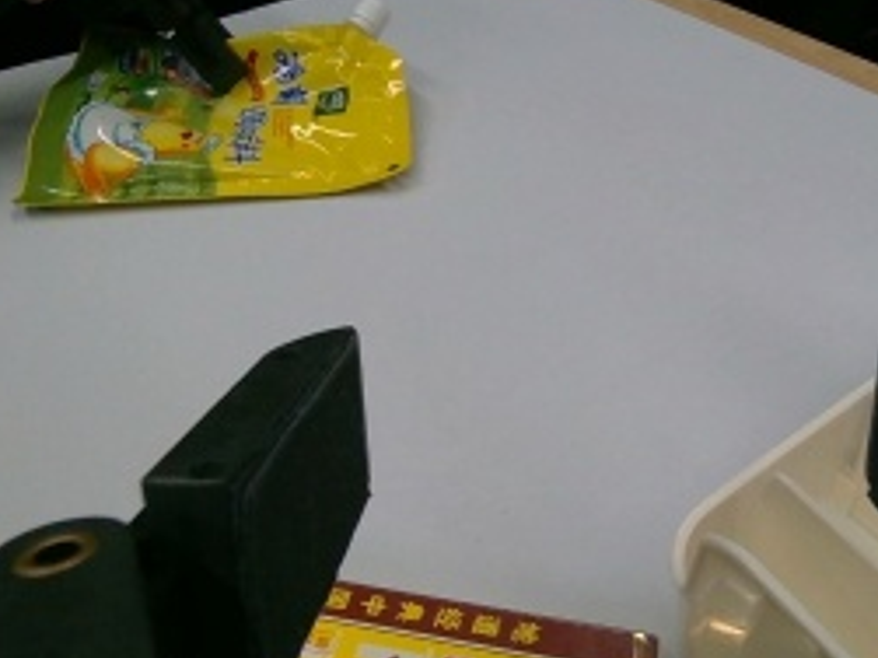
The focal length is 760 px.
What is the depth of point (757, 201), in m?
0.390
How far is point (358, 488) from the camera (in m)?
0.092
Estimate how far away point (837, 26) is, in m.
1.577
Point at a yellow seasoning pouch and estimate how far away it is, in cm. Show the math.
Location: (302, 134)
Endpoints: (32, 134), (404, 90)
Span in pixels = sqrt((404 - 32)^2 + (134 - 90)^2) = 375 px
Real span: about 20.0 cm
Depth = focal length * real span / span in pixels = 760 * 20.0 / 375 = 40.5 cm
